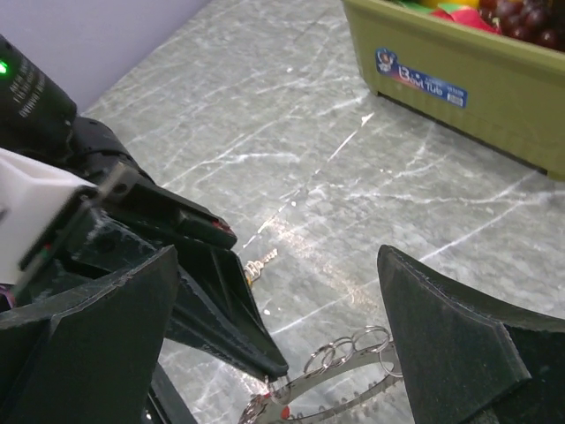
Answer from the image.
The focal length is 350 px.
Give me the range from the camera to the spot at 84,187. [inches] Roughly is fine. 6 in
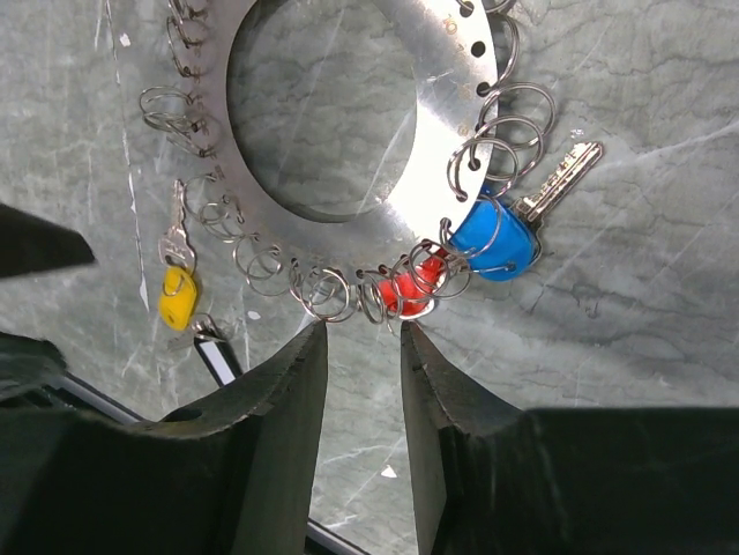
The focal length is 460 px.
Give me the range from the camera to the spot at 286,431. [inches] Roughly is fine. 4 in
